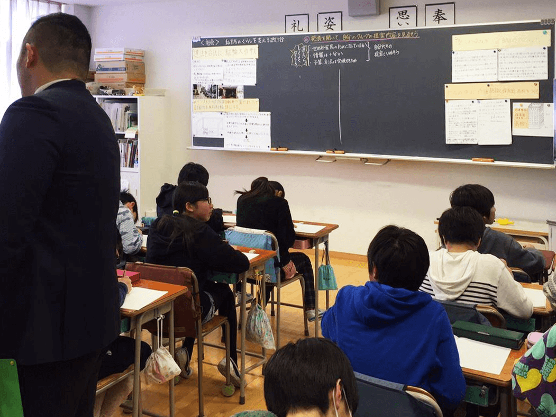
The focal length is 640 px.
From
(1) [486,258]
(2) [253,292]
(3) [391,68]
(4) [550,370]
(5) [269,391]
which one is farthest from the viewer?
(3) [391,68]

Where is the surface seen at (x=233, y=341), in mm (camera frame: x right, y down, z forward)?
(-255, 755, 3619)

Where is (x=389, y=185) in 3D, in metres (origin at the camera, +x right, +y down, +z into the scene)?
(1.10, -0.23, 6.29)

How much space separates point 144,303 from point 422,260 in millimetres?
1132

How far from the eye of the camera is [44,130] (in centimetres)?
145

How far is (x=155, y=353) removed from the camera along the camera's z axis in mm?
2704

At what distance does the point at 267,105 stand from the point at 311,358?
17.8 feet

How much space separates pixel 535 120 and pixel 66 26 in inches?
178

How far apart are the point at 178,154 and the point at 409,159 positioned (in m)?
2.87

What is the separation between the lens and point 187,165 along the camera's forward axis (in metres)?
4.49

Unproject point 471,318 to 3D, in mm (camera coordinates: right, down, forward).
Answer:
(753, 427, 2490)

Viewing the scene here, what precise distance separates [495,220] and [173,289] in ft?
11.8

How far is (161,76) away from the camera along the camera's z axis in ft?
24.6

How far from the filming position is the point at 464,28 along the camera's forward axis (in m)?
5.51

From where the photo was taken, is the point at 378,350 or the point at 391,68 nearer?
the point at 378,350

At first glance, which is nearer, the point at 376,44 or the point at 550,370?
the point at 550,370

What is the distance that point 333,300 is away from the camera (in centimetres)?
529

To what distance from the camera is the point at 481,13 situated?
222 inches

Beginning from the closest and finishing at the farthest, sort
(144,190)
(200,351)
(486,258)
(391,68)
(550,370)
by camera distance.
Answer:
(550,370), (486,258), (200,351), (391,68), (144,190)

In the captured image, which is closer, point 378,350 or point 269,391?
point 269,391

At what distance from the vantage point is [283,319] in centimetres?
478

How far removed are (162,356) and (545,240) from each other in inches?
132

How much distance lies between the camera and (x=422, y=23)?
5.90m
